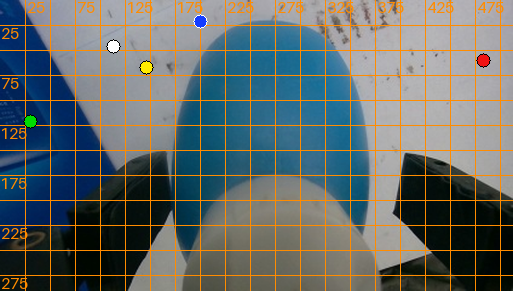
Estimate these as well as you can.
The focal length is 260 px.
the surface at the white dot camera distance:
20.6 cm
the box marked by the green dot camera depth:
16.6 cm
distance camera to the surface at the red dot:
21.5 cm
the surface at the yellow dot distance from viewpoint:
21.0 cm
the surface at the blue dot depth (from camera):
20.2 cm
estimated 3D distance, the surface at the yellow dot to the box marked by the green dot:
8.5 cm
